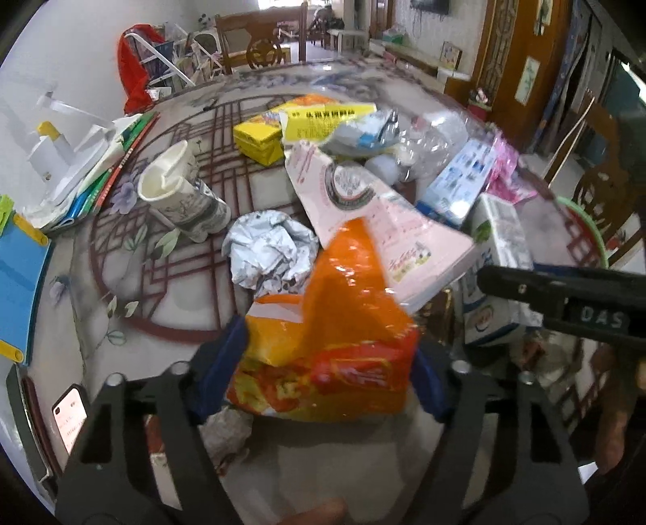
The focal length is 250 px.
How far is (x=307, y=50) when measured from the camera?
11.264 ft

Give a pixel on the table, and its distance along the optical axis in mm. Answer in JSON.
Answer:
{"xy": [194, 306], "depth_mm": 177}

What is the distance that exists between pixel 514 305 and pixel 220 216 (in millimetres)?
232

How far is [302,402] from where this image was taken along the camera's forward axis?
93 millimetres

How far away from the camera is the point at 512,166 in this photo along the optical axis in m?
0.23

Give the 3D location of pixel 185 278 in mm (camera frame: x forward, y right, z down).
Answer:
(190, -117, 21)

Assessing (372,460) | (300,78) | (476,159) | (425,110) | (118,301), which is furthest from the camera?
(300,78)

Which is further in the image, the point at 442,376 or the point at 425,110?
the point at 425,110

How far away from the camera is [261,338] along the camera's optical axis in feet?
0.32

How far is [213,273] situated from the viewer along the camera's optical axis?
0.19 m

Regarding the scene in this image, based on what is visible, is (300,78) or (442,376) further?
(300,78)

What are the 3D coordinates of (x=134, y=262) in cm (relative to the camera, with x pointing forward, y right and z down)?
(19.9, -18.9, 0.9)

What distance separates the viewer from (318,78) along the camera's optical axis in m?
0.44

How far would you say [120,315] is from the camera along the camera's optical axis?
0.17 metres

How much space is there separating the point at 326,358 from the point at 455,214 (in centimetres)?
13.8

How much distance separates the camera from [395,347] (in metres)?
0.08

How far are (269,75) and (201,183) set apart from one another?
45.4 centimetres

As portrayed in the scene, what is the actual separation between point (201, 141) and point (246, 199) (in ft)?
0.55
